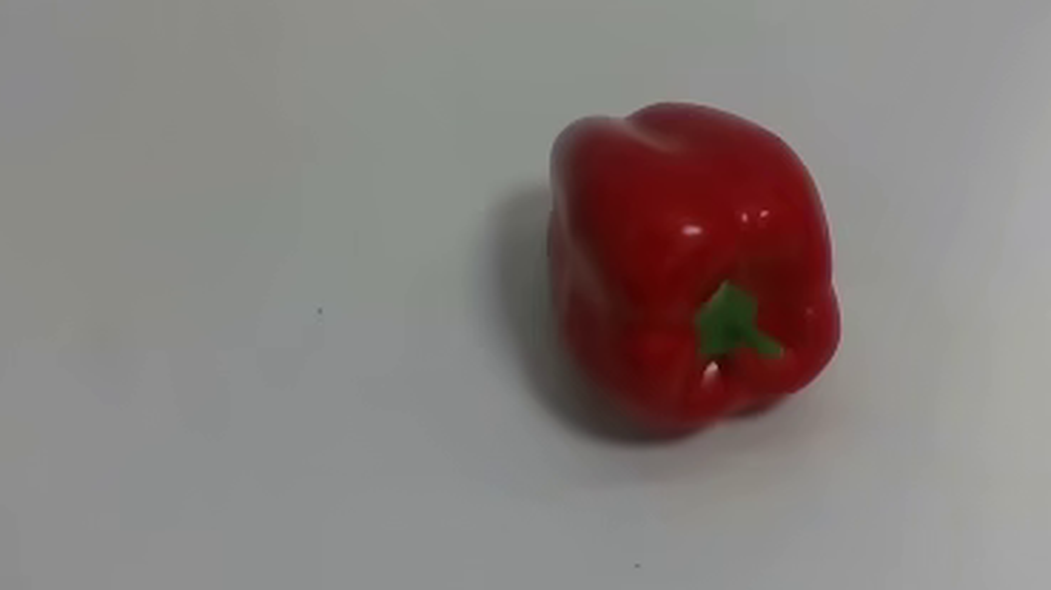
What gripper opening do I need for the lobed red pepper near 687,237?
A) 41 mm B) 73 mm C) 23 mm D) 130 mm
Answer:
B
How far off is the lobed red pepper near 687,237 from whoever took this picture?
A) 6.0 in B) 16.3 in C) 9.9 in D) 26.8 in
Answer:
B
